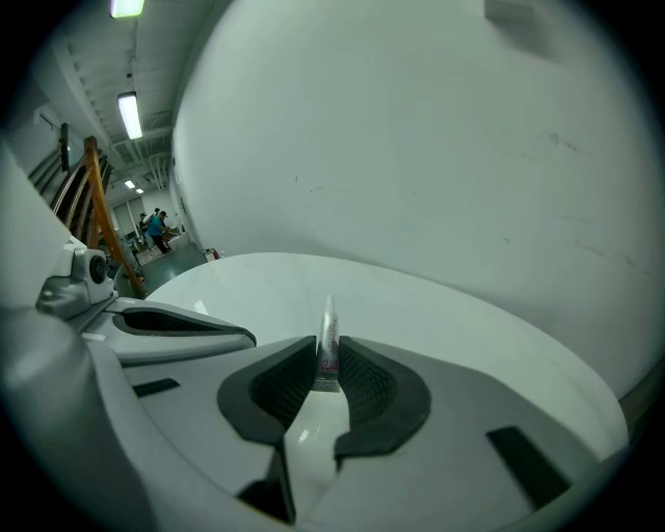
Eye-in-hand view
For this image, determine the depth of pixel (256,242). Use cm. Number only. 75.8
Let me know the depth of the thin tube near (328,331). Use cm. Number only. 11.8
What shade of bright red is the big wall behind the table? It's not red; it's whitish.
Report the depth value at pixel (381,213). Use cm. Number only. 32.2
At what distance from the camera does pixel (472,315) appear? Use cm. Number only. 21.8
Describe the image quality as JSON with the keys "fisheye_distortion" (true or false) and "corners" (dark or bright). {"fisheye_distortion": true, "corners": "dark"}
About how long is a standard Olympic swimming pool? A standard Olympic swimming pool is 50 metres long.
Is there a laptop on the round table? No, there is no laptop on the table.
